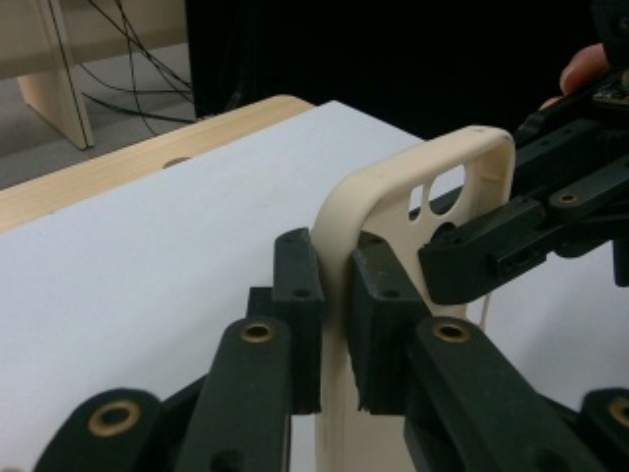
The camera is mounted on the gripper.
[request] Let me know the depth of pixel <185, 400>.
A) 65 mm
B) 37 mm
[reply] A
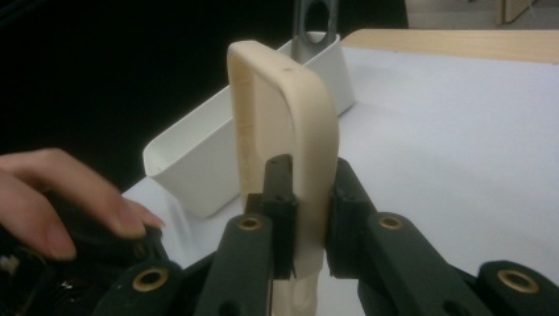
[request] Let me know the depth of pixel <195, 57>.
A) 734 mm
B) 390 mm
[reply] A
